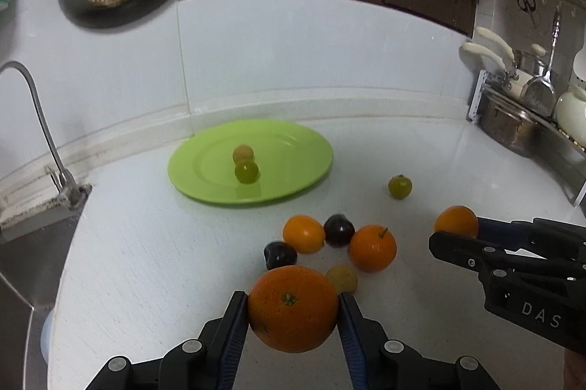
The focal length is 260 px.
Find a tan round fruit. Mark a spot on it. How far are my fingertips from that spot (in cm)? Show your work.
Where the fingertips would meet: pixel (292, 299), depth ≈ 13.1 cm
Tan round fruit: pixel (341, 276), depth ≈ 19.1 cm
Forward = object depth − fingertip depth = 19.1 − 13.1 = 6.0 cm
Right of the fingertips ≈ 3.6 cm
Down from the fingertips ≈ -0.1 cm
Distance = √(forward² + right² + down²) = √(6.0² + 3.6² + (-0.1)²) = 7.0 cm
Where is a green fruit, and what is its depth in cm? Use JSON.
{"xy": [399, 186], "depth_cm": 28.3}
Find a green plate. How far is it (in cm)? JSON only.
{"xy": [294, 155], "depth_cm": 34.6}
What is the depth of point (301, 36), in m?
0.354
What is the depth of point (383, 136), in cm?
42.3
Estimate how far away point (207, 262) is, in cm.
22.7
